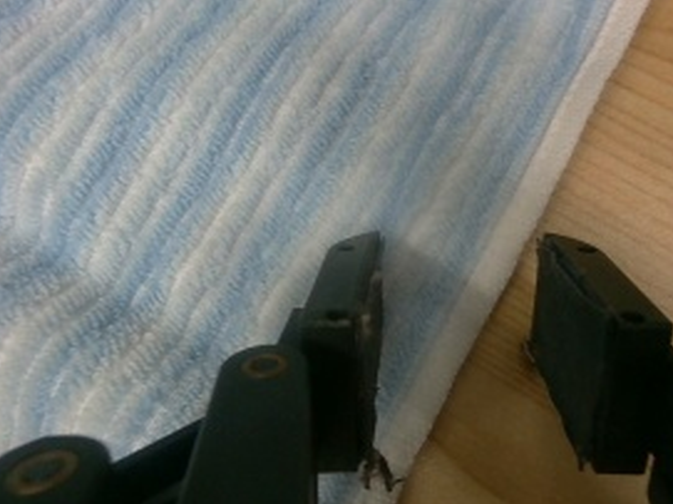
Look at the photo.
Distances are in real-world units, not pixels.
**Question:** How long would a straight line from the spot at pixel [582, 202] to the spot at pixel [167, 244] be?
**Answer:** 8.9 cm

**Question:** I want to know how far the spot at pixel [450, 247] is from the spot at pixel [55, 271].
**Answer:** 8.3 cm

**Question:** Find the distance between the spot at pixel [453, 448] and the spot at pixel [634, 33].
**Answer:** 10.0 cm

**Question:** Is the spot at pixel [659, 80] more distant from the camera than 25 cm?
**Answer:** nope

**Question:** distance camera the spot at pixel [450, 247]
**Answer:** 11.3 cm

